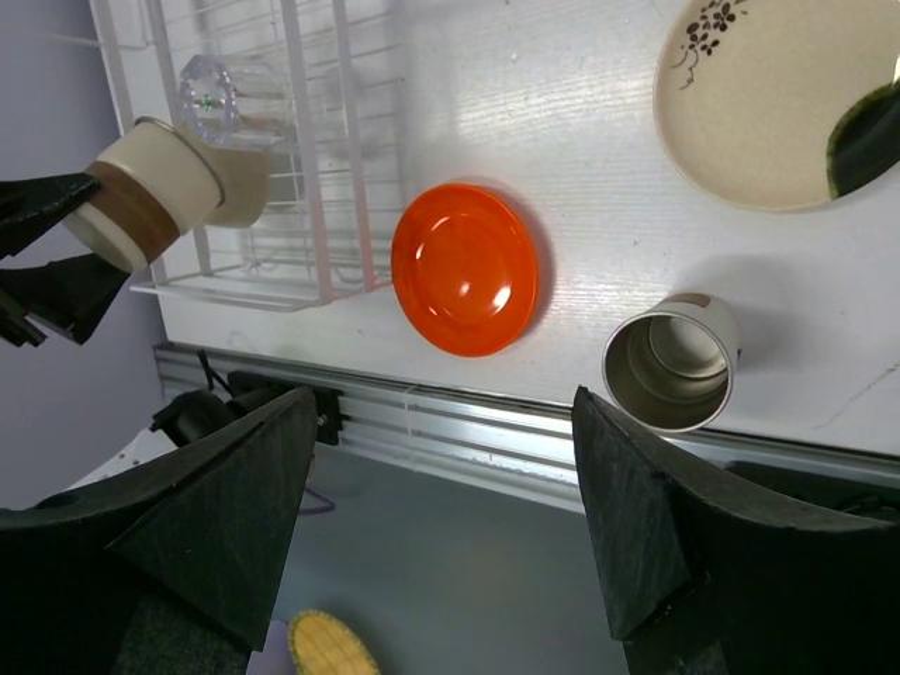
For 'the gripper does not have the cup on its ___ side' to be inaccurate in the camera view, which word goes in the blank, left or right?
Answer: right
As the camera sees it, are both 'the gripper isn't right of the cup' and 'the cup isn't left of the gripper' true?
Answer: yes
